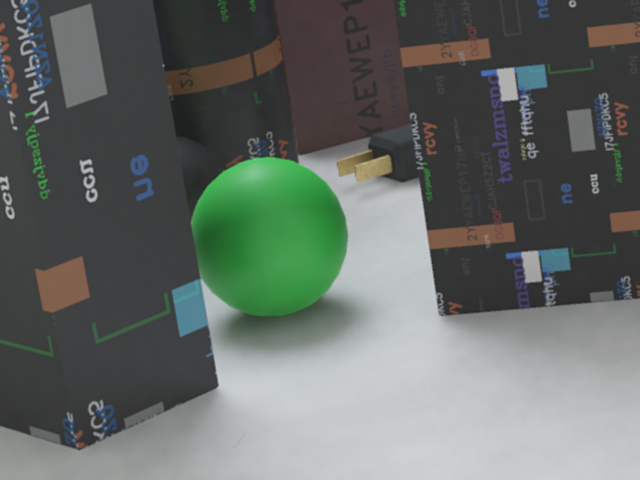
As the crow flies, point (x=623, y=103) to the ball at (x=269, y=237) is 12.0 cm.
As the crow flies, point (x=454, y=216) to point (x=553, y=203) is 3.2 cm.
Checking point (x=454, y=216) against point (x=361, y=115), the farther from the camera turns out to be point (x=361, y=115).
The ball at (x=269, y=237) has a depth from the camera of 83.4 cm.
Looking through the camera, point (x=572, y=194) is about 81.9 cm away.
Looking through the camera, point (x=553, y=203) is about 82.1 cm away.
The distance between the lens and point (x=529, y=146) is 81.6 cm.
